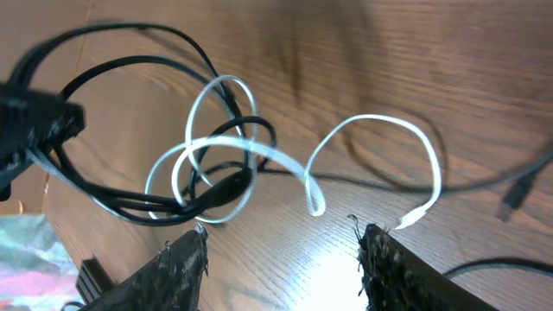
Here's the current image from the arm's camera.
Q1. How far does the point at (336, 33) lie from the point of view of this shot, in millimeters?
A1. 308mm

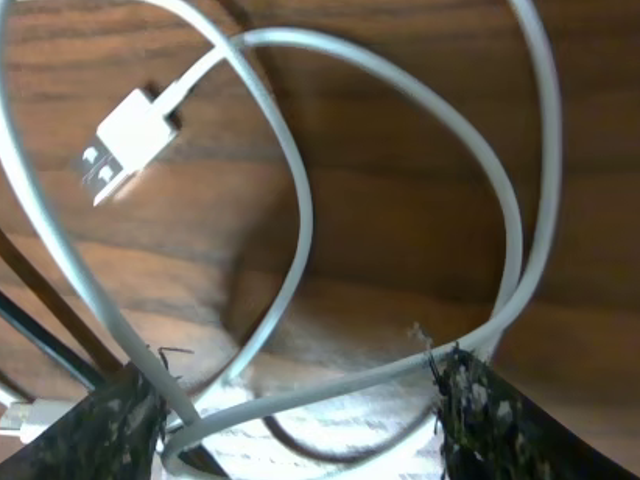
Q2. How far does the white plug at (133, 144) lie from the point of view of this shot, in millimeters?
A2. 118mm

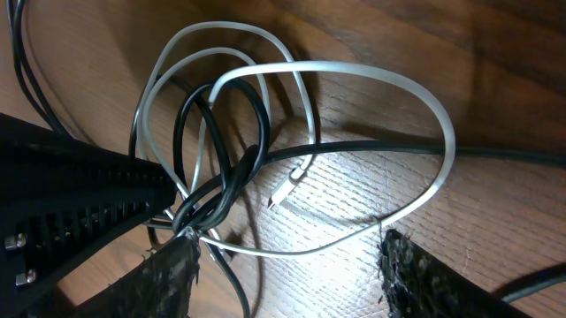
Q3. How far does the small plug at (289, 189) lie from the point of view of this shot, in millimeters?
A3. 156mm

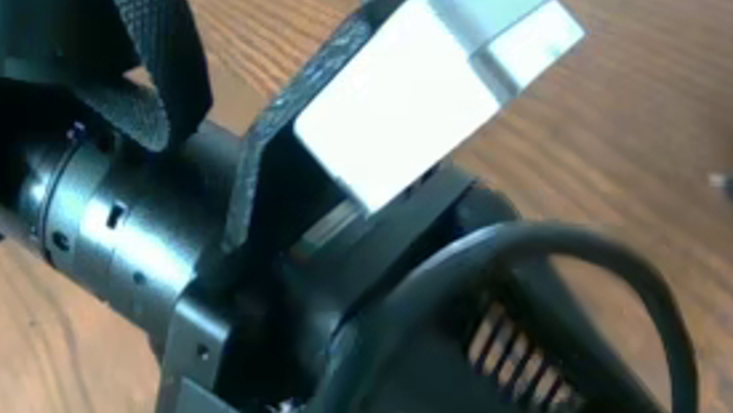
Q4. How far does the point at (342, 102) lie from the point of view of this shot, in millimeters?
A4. 163mm

